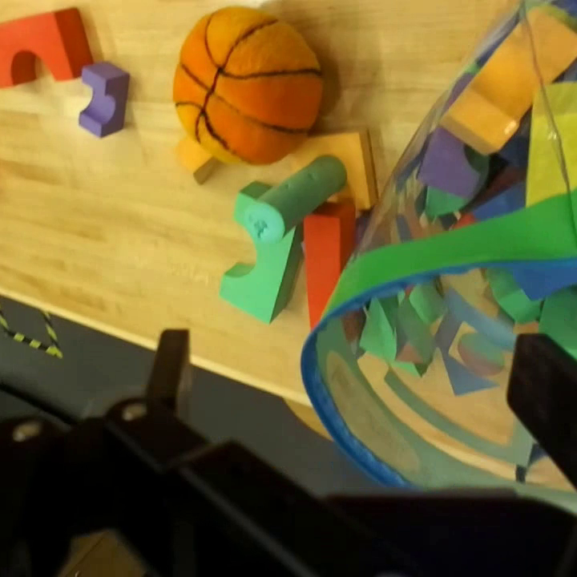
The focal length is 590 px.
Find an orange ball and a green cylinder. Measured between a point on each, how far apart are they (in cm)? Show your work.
Orange ball: pixel (248, 70), depth ≈ 47.7 cm
Green cylinder: pixel (292, 199), depth ≈ 48.3 cm
Difference across the image ≈ 10.9 cm
Depth difference = 48.3 − 47.7 = 0.6 cm
Distance = √(difference across the image² + depth difference²) = √(10.9² + 0.6²) = 10.9 cm
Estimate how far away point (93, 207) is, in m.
0.827
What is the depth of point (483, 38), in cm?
42.6
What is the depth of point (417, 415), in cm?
38.5
